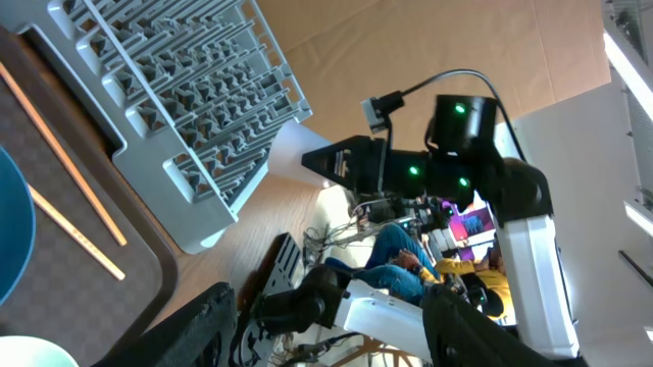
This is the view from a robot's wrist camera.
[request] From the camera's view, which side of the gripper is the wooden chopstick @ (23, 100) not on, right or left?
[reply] right
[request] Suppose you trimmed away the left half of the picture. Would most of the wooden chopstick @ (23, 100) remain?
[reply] no
